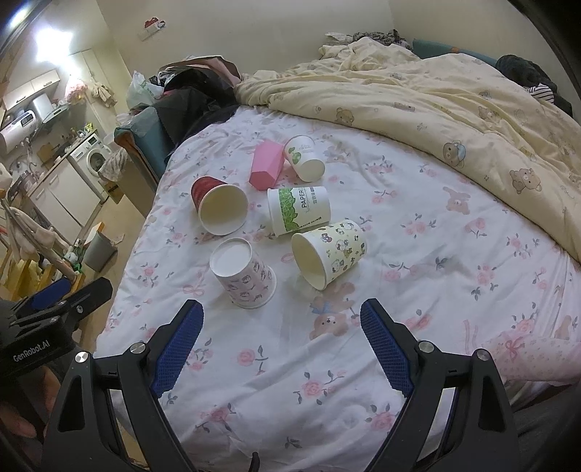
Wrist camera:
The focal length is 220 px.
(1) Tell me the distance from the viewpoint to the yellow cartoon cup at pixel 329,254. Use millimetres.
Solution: roughly 229 mm
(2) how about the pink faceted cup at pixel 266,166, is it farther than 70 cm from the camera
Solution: no
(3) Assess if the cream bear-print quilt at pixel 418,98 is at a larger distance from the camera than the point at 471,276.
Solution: yes
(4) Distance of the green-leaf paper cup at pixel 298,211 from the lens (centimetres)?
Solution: roughly 29.9 cm
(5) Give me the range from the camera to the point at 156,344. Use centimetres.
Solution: roughly 7.3 cm
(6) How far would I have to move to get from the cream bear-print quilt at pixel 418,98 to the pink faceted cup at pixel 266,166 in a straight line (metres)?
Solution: roughly 0.447 m
